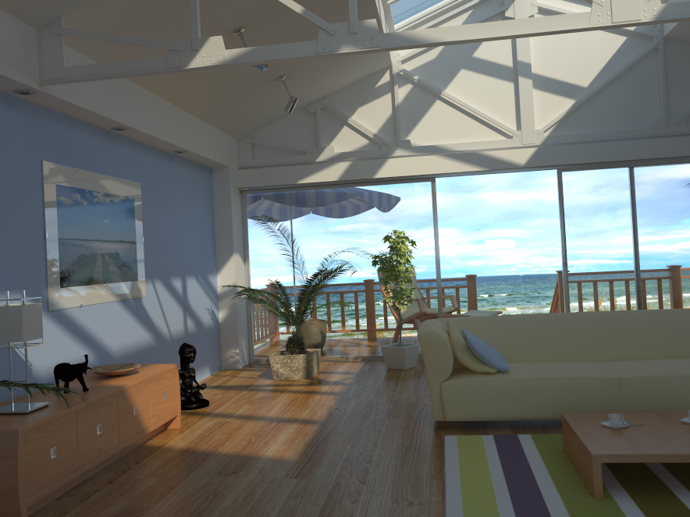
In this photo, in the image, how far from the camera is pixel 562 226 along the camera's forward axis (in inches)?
289

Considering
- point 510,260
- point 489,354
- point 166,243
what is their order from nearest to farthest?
point 489,354, point 166,243, point 510,260

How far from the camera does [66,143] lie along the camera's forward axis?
4556 millimetres

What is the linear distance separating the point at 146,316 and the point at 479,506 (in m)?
3.46

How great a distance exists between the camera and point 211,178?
7492 millimetres

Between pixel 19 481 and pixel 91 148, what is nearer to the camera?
pixel 19 481

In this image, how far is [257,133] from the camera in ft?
25.8

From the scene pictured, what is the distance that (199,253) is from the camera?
6990 mm

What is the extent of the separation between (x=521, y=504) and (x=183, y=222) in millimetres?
4435

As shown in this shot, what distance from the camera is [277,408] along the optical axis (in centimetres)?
541

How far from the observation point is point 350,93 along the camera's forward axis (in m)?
7.70

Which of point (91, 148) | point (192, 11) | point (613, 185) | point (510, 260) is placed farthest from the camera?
point (510, 260)

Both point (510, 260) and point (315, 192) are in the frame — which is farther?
point (510, 260)

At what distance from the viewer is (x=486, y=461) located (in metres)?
3.77

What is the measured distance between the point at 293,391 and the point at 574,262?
3.34 metres

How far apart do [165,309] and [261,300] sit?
53.1 inches

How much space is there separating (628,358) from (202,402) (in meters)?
3.22

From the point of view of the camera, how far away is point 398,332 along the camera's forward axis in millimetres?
7668

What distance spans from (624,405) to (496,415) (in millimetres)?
765

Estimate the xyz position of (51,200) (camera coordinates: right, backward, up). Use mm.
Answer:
(-1859, -4334, 366)

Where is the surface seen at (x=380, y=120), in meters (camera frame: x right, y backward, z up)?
(0.39, -7.65, 1.53)

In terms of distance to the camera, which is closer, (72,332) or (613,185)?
(72,332)

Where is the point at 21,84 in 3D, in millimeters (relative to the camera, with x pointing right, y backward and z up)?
(-1798, -3781, 967)
